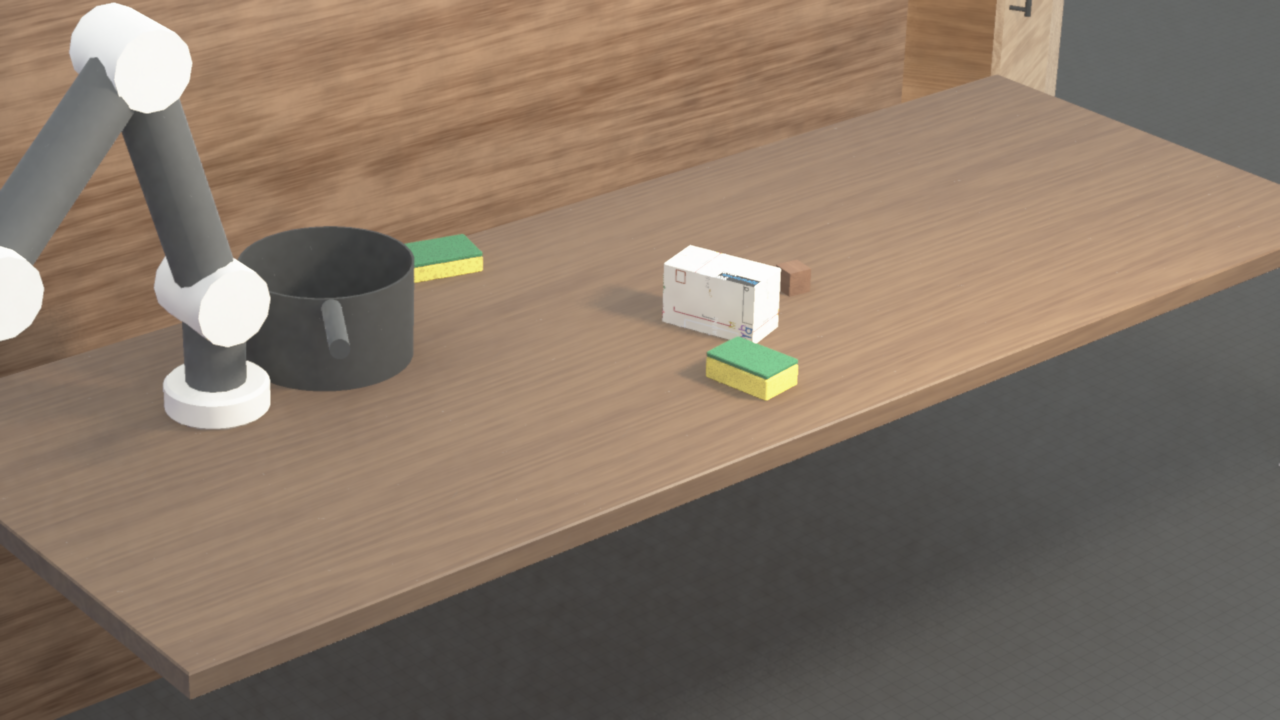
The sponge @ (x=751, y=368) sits 3.12 meters from the camera.
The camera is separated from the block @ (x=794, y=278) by 3.36 meters.
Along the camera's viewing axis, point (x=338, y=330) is 2.94 meters out.
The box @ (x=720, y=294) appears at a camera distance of 3.24 meters.
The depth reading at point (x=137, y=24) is 2.81 meters.
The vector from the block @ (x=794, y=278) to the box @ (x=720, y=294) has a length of 0.15 meters.
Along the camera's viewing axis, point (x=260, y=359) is 3.13 meters out.
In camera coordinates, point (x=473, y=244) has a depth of 3.42 meters.
